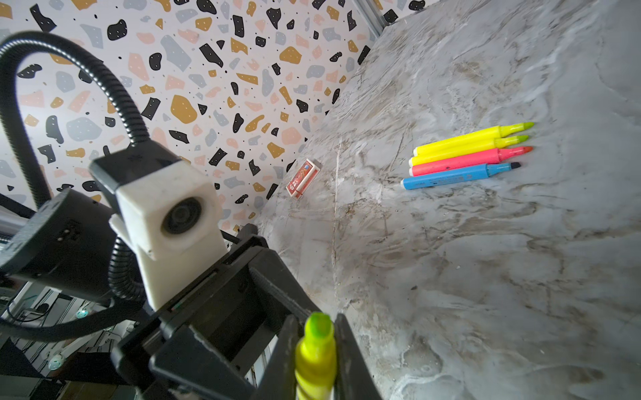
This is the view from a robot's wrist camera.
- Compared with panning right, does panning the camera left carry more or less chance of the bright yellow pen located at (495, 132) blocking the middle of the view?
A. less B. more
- A.
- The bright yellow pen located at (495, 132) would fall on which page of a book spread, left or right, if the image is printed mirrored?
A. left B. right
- A.
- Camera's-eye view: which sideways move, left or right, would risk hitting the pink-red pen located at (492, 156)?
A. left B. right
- B.
